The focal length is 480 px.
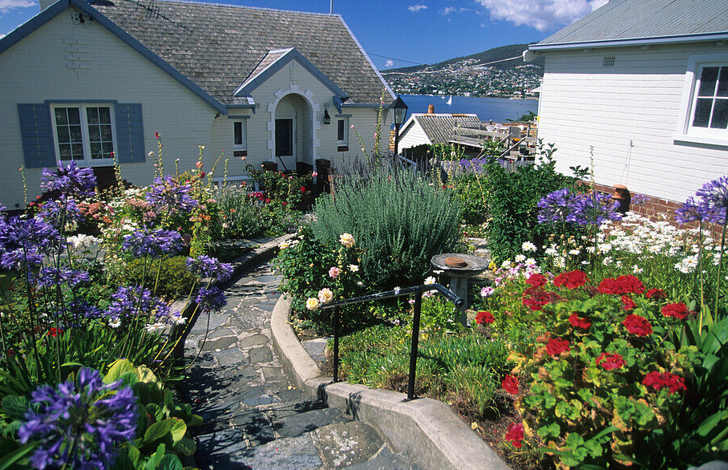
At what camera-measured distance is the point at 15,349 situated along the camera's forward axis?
2842 mm

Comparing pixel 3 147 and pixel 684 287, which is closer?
pixel 684 287

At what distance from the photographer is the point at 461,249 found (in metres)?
6.79

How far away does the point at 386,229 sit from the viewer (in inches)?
229

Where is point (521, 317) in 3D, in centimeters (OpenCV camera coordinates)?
(124, 64, 375)

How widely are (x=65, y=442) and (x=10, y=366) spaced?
152cm

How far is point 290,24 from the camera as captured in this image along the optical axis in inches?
657

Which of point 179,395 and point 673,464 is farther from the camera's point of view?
point 179,395

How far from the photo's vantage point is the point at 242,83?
14.0m

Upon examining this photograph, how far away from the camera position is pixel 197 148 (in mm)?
12569

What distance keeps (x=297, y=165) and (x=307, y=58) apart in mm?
3743

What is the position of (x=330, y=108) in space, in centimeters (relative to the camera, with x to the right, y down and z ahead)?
(-104, -398, 1484)

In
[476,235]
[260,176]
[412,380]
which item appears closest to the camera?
[412,380]

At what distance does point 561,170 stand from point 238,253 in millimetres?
8052

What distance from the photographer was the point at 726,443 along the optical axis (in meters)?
1.97

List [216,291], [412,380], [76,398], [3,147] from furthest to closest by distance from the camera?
1. [3,147]
2. [216,291]
3. [412,380]
4. [76,398]

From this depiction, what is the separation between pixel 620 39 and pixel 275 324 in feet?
30.1

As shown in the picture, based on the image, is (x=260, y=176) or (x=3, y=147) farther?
(x=260, y=176)

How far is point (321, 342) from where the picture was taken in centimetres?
513

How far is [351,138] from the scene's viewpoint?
15.8 meters

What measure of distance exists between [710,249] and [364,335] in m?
3.57

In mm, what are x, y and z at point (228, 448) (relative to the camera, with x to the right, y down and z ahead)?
(-884, 1388, 3137)

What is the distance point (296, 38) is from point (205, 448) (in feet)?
51.2
